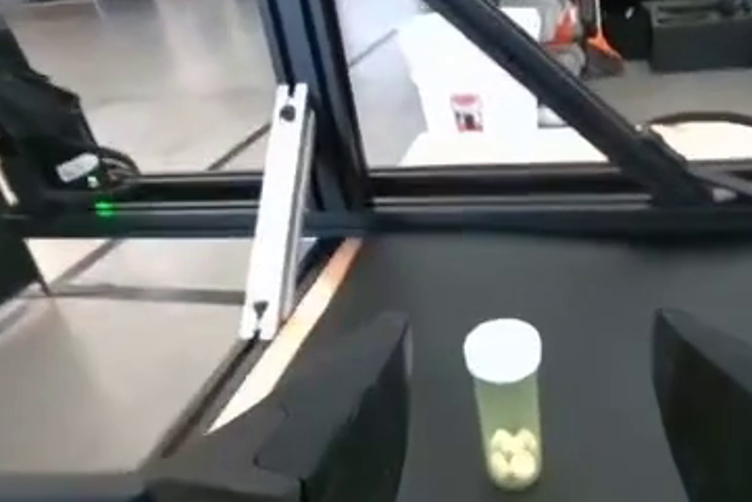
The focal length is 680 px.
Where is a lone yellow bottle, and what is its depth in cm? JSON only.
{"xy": [503, 405], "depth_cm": 23.8}
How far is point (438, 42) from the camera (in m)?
2.111
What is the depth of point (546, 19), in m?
2.386
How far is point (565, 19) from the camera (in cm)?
273.9
